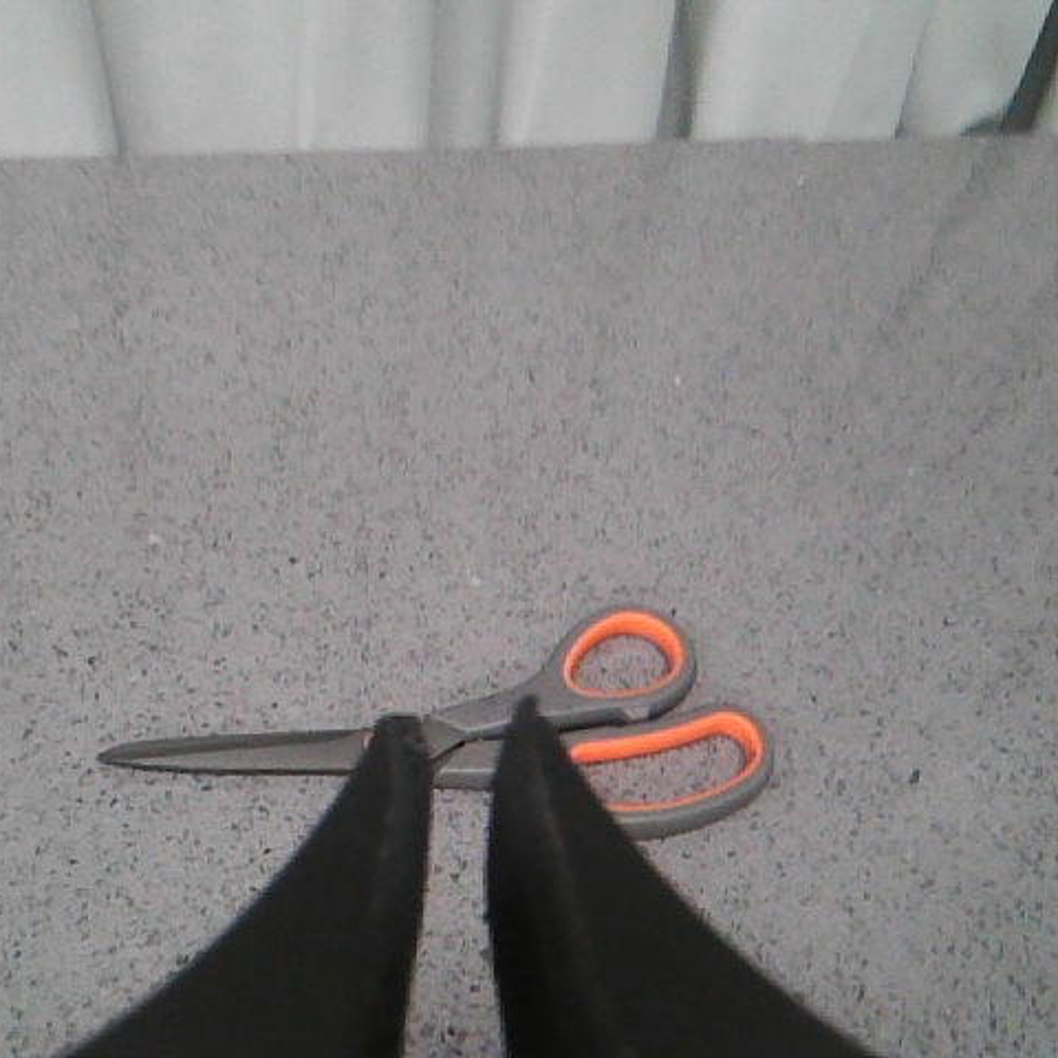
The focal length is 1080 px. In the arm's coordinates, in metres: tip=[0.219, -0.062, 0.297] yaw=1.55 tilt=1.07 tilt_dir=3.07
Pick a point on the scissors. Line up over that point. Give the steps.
Scissors: at (468, 750)
Where the gripper would land: (463, 794)
Error right in the picture: about 0.025 m
Error up in the picture: about 0.101 m
Picture right, in the arm's axes = (cos(yaw), sin(yaw)) = (cos(1.55), sin(1.55)) = (0.021, 1.000)
Picture up, in the arm's axes = (-sin(yaw), cos(yaw)) = (-1.000, 0.021)
Move = error right * picture right + error up * picture up = 0.025 * (0.021, 1.000) + 0.101 * (-1.000, 0.021) = (-0.100, 0.027) m
New position = tip + move = (0.219, -0.062) + (-0.100, 0.027) = (0.119, -0.035) m
Distance to move = sqrt((-0.100)^2 + 0.027^2) = 0.104 m
Lined up before the move (within 0.02 m)? 0.104 >= 0.02, so no
